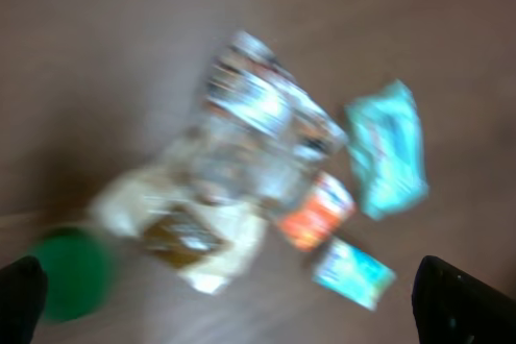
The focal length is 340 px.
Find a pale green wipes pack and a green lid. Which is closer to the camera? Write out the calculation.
Pale green wipes pack: pixel (385, 146), depth ≈ 34.3 cm
Green lid: pixel (75, 259), depth ≈ 24.2 cm
Depths: 24.2 < 34.3
Closer to the camera: green lid
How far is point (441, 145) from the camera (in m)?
0.39
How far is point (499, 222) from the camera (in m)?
0.42
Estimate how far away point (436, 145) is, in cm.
39.1
